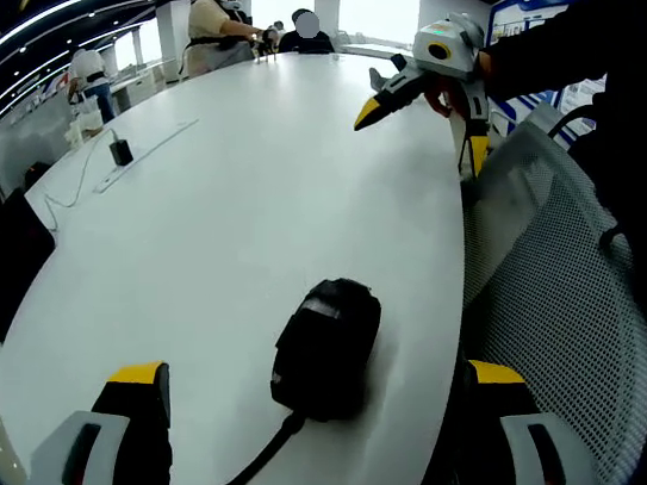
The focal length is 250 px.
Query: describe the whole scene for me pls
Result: A long white table runs through a bright indoor room, with a black object with a dark cord or strap near the front and a power strip further back on the left. Yellow-tipped gripper jaws show at the bottom edge, and someone on the right holds another yellow-tipped gripper over the table. A few people are in the background, and a grey mesh chair is on the right.
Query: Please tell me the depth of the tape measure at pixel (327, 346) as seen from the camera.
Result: 114 mm, roughly.
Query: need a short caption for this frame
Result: A wrist-camera view of a black corded object on a long white table, with people working in the background.
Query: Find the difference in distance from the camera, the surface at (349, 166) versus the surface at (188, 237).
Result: That's about 106 mm.
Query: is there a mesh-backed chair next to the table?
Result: Yes, a grey mesh chair is on the right side of the table.
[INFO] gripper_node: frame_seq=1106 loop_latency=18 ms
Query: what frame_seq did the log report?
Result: 1106
